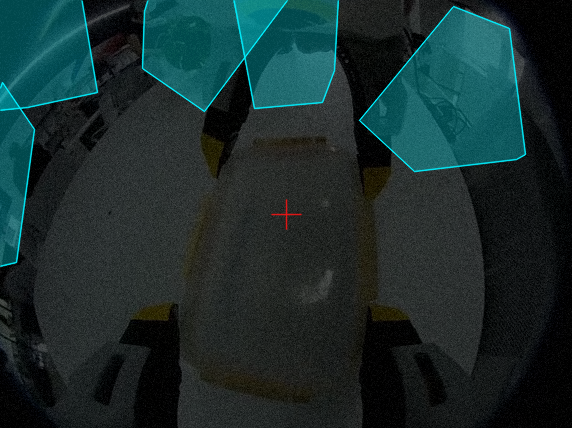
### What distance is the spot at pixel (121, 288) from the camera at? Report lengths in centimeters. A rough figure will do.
18 cm

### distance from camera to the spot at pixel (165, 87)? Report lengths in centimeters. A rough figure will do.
62 cm

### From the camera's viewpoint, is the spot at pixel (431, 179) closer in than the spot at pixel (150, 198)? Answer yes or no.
yes

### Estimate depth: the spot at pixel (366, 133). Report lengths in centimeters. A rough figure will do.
10 cm

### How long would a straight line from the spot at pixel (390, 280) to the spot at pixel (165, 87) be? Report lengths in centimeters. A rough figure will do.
103 cm

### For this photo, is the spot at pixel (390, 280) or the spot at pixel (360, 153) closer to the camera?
the spot at pixel (360, 153)

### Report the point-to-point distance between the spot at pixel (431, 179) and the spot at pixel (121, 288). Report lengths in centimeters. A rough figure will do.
45 cm

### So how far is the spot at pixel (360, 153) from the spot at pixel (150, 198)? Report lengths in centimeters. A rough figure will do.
30 cm

